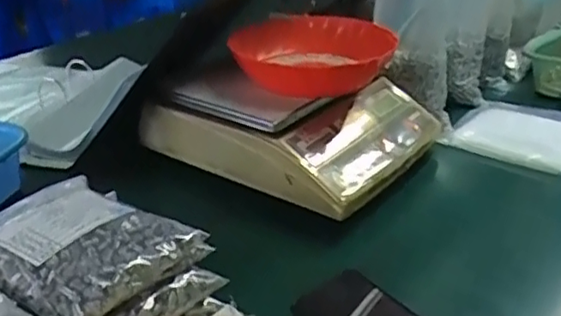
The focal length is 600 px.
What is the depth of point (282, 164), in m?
0.754
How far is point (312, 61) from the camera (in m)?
0.739
